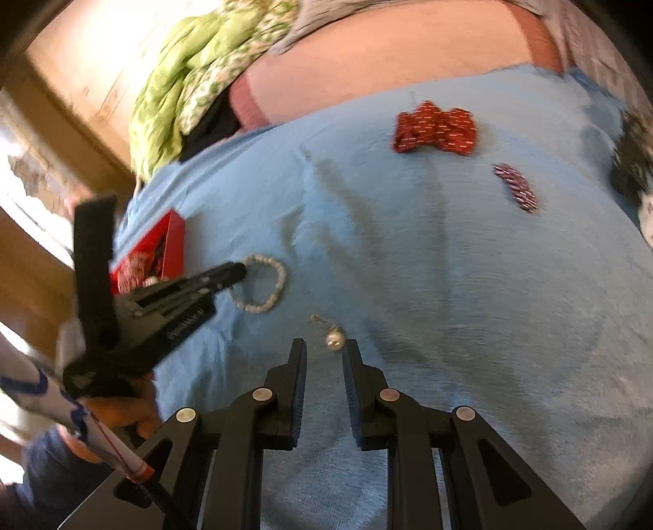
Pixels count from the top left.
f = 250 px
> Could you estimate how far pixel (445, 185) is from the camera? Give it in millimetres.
The distance from the camera to pixel (445, 185) is 187 mm.
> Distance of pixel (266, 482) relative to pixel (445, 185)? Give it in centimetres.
The segment joining pixel (445, 185) and pixel (266, 482) has a length of 26.8 cm.
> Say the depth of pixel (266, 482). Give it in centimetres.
The distance from the camera to pixel (266, 482) is 12.4 cm.
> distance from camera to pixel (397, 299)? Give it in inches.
The camera sees pixel (397, 299) at a depth of 6.2 in.
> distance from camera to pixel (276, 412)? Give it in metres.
From the viewpoint of this photo, pixel (276, 412) is 0.074 m away.
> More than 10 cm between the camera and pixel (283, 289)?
Yes
